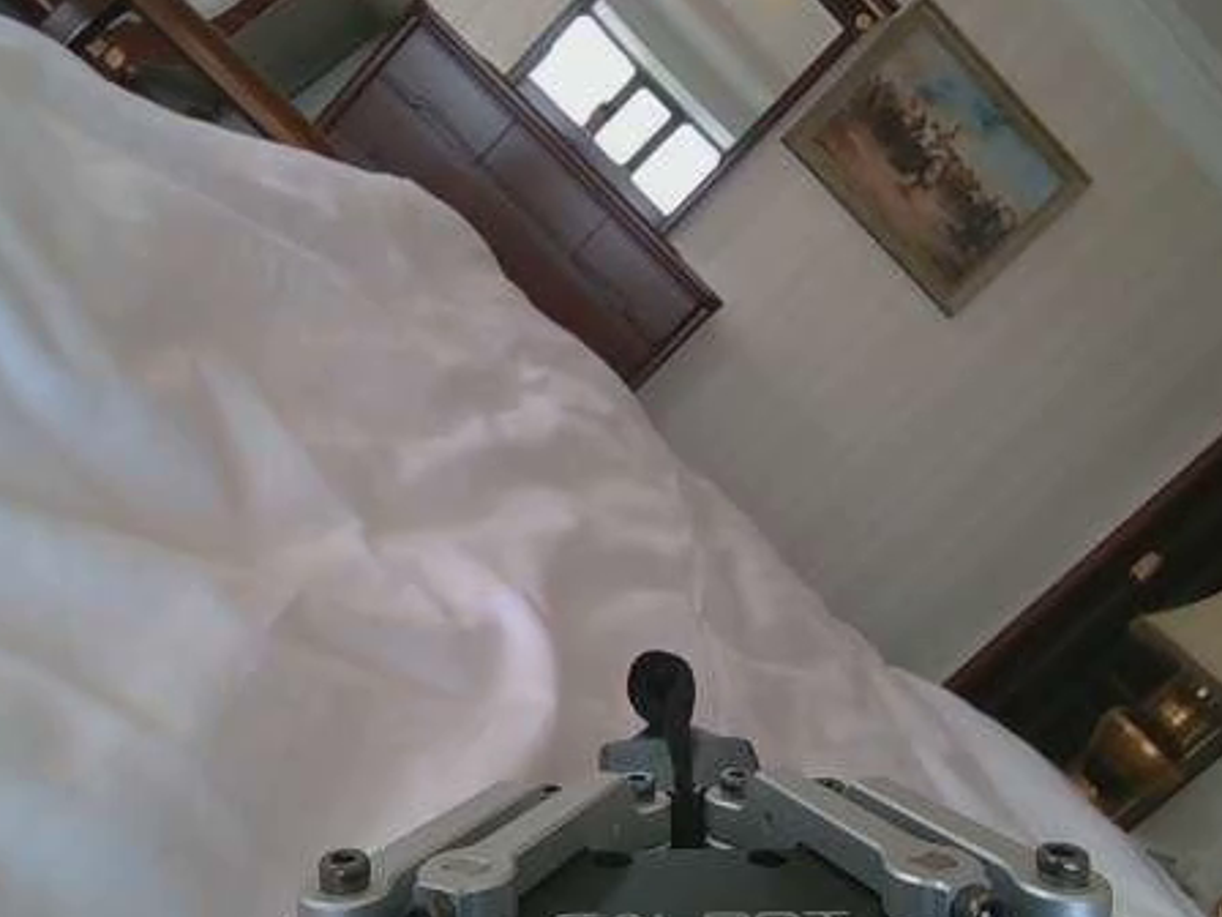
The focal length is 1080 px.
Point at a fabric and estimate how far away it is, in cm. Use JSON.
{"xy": [189, 530], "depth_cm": 30.8}
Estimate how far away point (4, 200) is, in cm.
30.8
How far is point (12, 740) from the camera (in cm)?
19.7
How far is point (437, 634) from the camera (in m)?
0.353
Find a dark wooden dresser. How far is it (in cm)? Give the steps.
Pixel: (426, 113)
Endpoints: (368, 66), (667, 357)
Span in pixels = √((667 − 368)² + (357 − 66)²) = 417 px
Actual span ≈ 111.7 cm
Distance from the camera = focal length × actual span ÷ span in pixels = 1080 × 111.7 ÷ 417 = 289.3 cm
